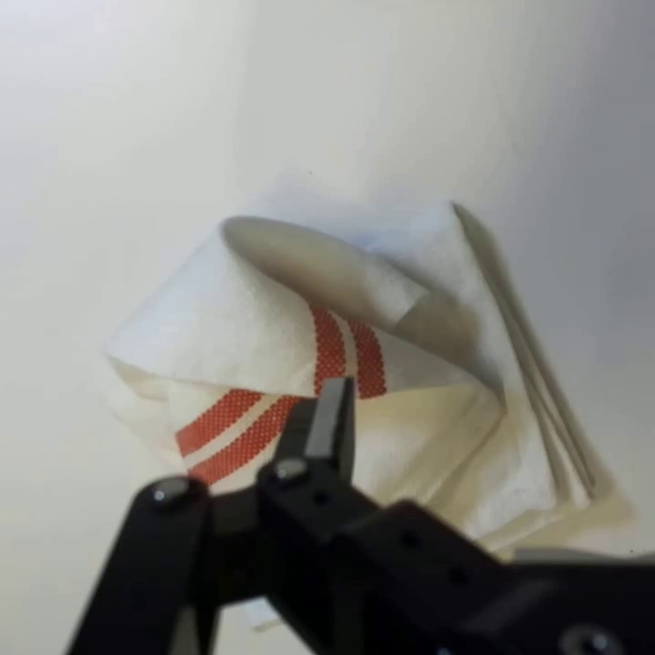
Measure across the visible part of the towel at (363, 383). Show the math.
Physical size ≈ 18.9 cm
Opposite edges: (108, 398), (540, 373)
Size in the image = sqrt((540 - 108)^2 + (398 - 373)^2) = 433 px
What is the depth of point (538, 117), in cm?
24.1
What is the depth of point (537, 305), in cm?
26.3
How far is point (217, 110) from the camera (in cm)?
25.8
